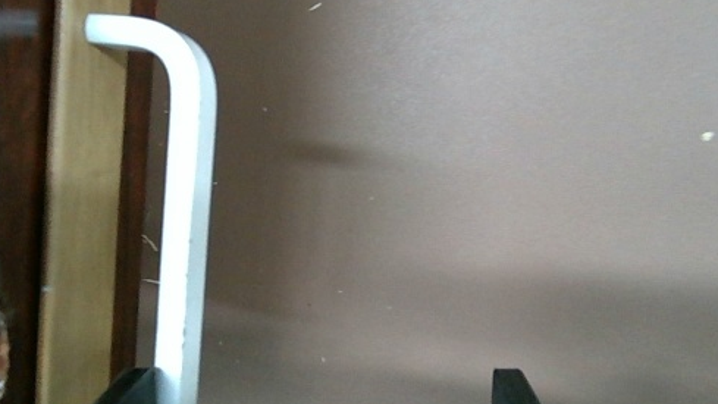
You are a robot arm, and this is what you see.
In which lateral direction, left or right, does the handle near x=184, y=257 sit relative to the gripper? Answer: Left
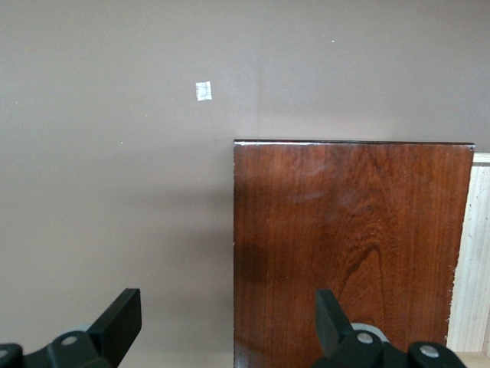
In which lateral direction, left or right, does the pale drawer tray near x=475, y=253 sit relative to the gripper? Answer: Right
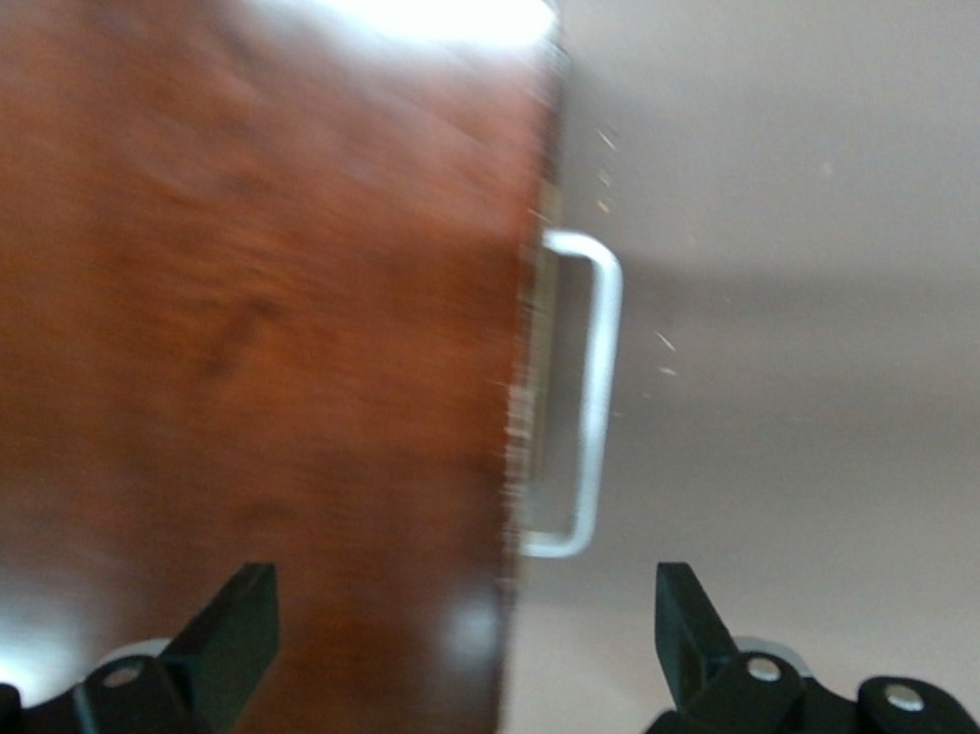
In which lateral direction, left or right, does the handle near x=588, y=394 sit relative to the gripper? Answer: Right
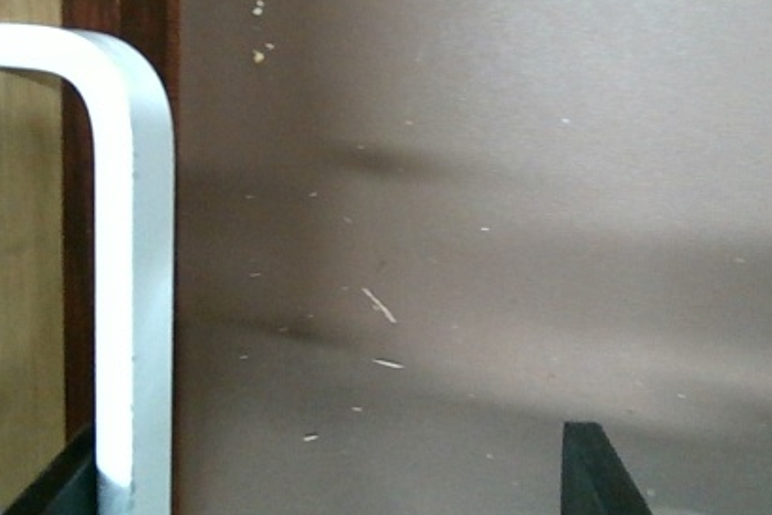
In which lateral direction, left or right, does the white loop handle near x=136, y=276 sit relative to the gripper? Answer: Left
